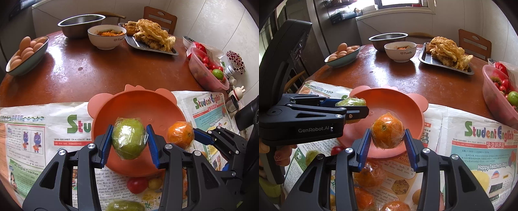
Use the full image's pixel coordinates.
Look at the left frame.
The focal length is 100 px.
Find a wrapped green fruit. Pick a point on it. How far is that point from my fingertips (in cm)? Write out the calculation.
Where the fingertips would meet: pixel (129, 129), depth ≈ 13.1 cm
Wrapped green fruit: pixel (129, 137), depth ≈ 9.0 cm
Ahead = object depth - fingertip depth = 9.0 - 13.1 = -4.1 cm
Right of the fingertips ≈ 0.0 cm
Down from the fingertips ≈ -0.3 cm
Total distance = √(ahead² + right² + down²) = √((-4.1)² + 0.0² + (-0.3)²) = 4.1 cm
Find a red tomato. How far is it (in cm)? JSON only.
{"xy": [137, 184], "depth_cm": 9.8}
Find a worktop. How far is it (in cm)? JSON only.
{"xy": [105, 70], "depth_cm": 21.3}
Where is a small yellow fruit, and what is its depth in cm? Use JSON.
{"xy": [154, 183], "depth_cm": 10.4}
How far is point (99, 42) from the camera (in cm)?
21.6
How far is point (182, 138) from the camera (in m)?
0.10
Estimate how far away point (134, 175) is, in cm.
10.1
